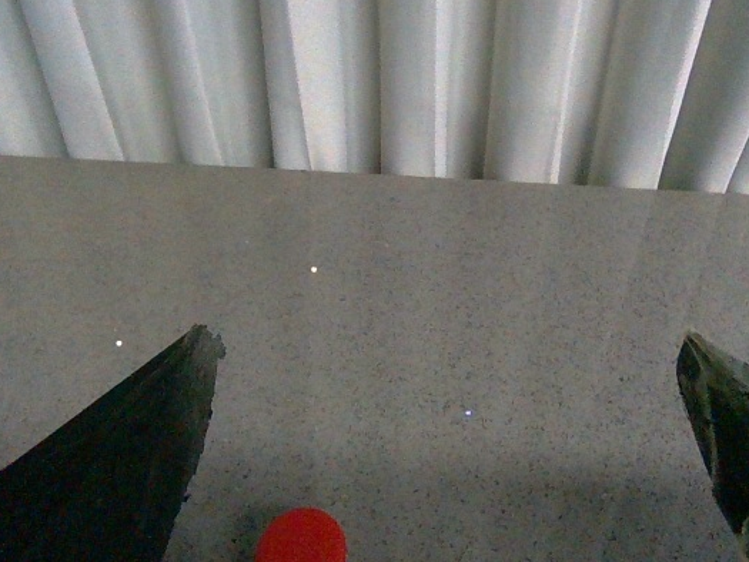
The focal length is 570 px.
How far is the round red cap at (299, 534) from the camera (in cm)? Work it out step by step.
Real span ≈ 3.3 cm
Endpoints: (264, 534), (343, 534)
Span in pixels = 343 - 264 = 79 px
Distance from the camera = focal length × real span / span in pixels = 570 × 3.3 / 79 = 23.8 cm
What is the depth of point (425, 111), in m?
0.644
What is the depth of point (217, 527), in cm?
31.7
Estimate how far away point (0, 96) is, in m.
0.685
